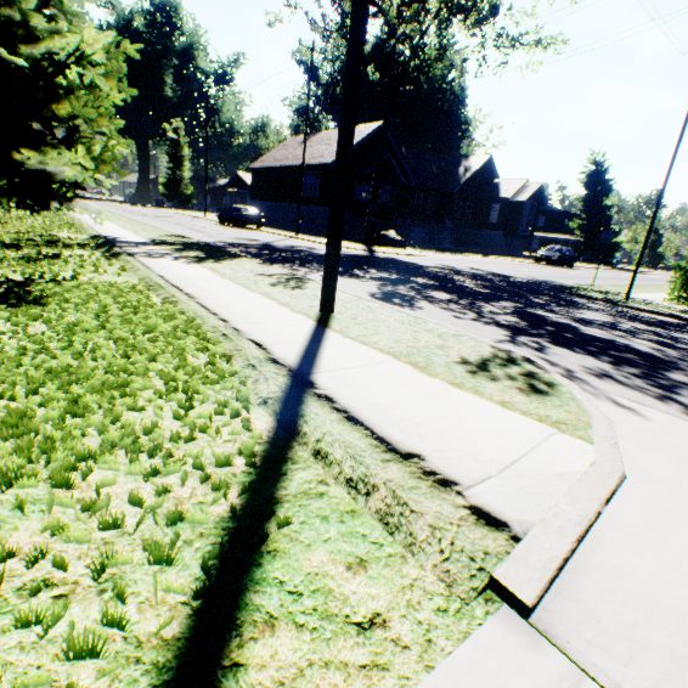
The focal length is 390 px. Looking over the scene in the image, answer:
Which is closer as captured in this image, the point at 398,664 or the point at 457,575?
the point at 398,664

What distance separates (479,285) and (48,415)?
12195mm

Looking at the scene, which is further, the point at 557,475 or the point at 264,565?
the point at 557,475

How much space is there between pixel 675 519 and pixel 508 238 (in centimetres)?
4622

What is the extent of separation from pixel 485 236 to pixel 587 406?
44.3 meters

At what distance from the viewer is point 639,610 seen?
5.51ft

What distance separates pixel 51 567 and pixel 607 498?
9.27ft

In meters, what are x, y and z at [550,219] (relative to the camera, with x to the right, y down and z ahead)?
(31.80, -19.29, 59.92)

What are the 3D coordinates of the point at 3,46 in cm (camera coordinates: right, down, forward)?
(-417, -364, 467)

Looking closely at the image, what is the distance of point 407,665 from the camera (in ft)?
4.51

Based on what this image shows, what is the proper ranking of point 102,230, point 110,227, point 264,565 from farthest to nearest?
point 110,227
point 102,230
point 264,565

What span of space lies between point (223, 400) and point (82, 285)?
430 centimetres

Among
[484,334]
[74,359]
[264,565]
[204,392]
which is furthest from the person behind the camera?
[484,334]

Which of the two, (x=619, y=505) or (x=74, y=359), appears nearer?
(x=619, y=505)

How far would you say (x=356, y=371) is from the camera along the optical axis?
12.2 ft

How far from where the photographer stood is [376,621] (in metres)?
1.51

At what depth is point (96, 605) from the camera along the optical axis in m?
1.43

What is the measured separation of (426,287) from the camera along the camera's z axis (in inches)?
417

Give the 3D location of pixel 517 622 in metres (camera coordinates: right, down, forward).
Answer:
(0.69, 1.11, 1.58)

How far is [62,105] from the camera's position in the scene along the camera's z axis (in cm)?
474

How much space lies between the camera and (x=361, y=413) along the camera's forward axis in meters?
2.90

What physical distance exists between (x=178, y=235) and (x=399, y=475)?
53.1 feet

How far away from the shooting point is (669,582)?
6.00 ft
